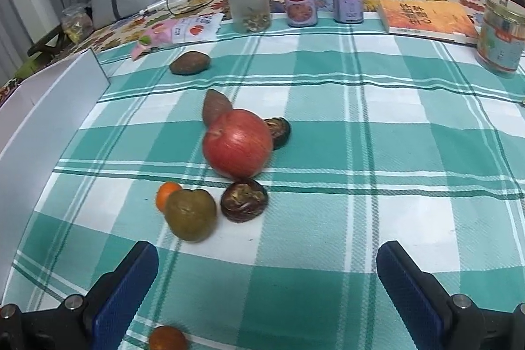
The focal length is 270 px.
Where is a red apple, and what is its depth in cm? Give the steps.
Location: (238, 143)
Edge pixels: (219, 173), (257, 115)
Size in pixels = √((257 − 219)² + (173 − 115)²) = 69 px
True size ≈ 6.4 cm
Depth = focal length × true size ÷ size in pixels = 270 × 6.4 ÷ 69 = 25.0 cm
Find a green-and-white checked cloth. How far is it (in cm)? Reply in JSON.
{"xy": [414, 147], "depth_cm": 26.2}
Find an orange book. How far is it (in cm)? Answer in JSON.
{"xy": [432, 19], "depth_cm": 41.1}
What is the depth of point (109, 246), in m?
0.251
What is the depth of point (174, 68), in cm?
44.4
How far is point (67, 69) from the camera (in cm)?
38.9
